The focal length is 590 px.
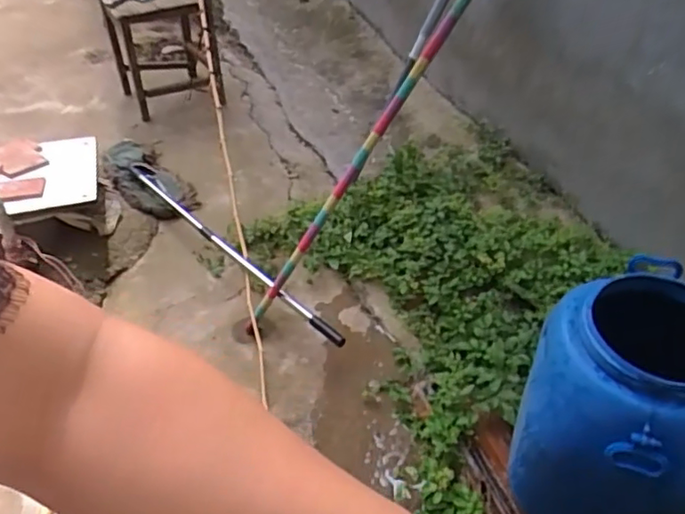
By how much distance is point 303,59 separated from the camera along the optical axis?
275.5cm

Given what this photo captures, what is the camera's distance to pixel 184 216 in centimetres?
194.5

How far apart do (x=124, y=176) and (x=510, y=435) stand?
1523 millimetres

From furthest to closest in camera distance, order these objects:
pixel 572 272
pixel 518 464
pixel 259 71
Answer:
pixel 259 71
pixel 572 272
pixel 518 464

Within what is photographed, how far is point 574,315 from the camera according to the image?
1041 mm

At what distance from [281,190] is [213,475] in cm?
185.9

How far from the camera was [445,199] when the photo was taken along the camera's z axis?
1913mm

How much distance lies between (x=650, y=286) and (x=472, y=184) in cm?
100.9

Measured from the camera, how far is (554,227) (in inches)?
71.23

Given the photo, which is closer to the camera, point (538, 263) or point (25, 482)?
point (25, 482)

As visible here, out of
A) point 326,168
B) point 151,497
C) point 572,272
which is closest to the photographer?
point 151,497

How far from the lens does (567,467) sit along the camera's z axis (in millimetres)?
1023

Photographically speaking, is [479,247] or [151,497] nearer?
[151,497]

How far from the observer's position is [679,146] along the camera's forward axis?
4.982ft

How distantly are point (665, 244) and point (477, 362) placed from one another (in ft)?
2.020

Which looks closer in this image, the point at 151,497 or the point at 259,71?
the point at 151,497

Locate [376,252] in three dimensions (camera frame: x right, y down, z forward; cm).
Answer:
(10.7, -1.2, 185.1)

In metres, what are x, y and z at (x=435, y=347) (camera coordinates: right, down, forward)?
(0.252, 0.245, 1.611)

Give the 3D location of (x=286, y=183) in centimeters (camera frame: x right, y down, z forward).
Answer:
(-20.7, -27.3, 220.5)

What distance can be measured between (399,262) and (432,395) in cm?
48.2

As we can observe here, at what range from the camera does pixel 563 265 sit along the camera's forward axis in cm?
170.1

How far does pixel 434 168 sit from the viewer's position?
6.845 ft

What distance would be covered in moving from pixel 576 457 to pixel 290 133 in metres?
1.720
